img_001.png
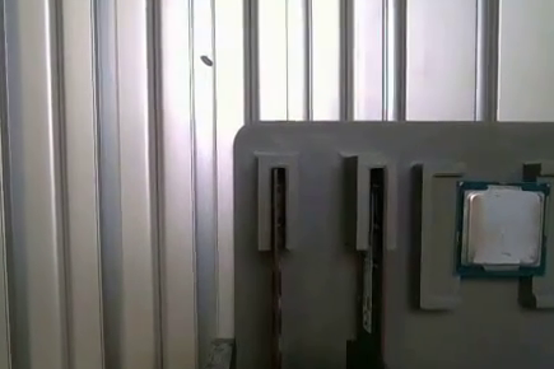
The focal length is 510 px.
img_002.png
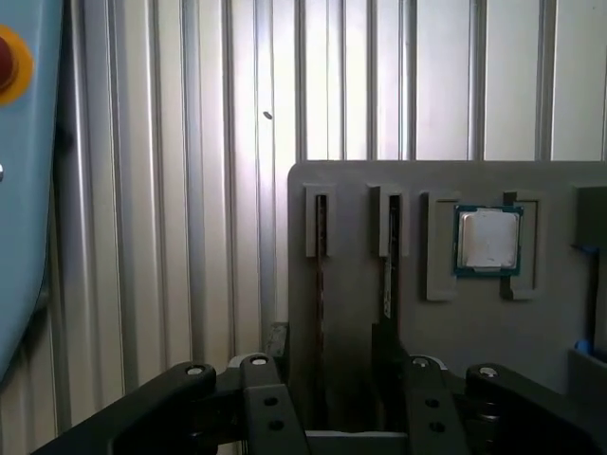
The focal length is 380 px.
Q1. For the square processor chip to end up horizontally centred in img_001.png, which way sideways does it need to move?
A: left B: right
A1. A

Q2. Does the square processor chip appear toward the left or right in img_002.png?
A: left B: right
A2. B

